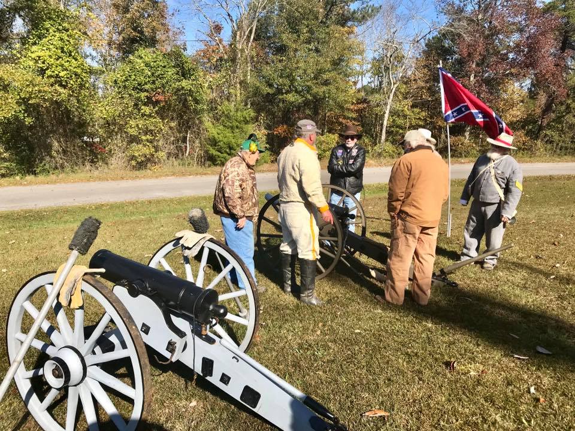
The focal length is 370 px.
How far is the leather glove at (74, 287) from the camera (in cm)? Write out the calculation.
Edges: (56, 271), (104, 271)
Physical size ≈ 26.3 cm
Apparent size = 104 − 56 = 48 px
Depth = focal length × physical size ÷ apparent size = 370 × 26.3 ÷ 48 = 202.7 cm
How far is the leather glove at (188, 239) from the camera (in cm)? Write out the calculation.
Edges: (175, 236), (202, 236)
Physical size ≈ 20.4 cm
Apparent size = 202 − 175 = 27 px
Depth = focal length × physical size ÷ apparent size = 370 × 20.4 ÷ 27 = 279.6 cm
